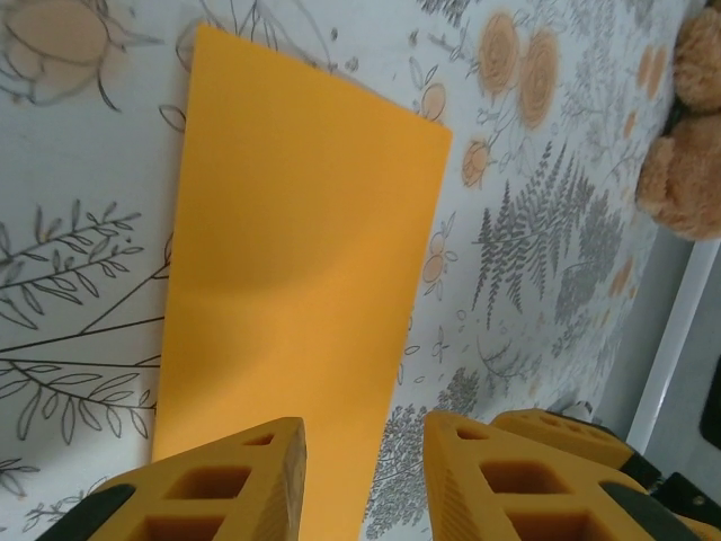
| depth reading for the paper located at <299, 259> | 11.8 cm. |
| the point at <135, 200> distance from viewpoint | 8.4 cm. |
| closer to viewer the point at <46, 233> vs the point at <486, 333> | The point at <46, 233>. |
